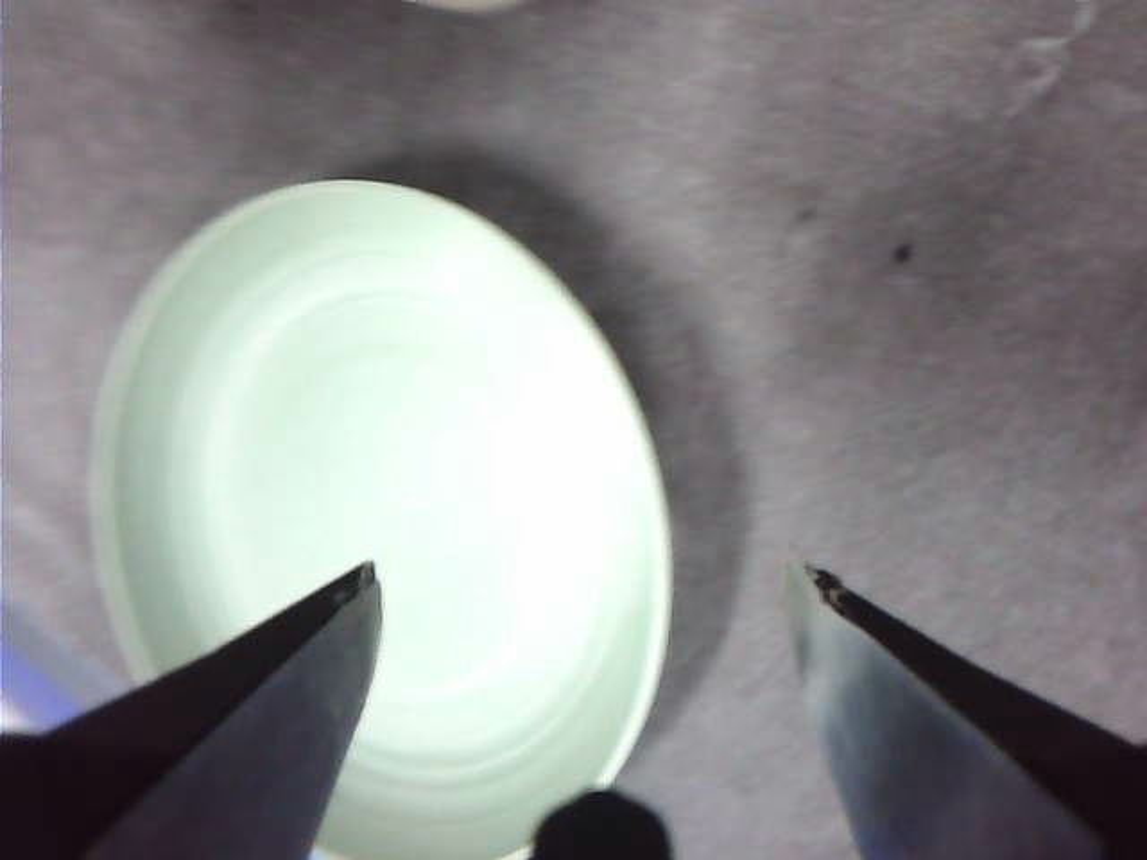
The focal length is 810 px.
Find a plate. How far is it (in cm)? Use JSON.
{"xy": [352, 377], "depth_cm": 25.2}
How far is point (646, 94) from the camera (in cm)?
20.8
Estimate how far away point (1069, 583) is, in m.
0.182
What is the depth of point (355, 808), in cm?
25.3
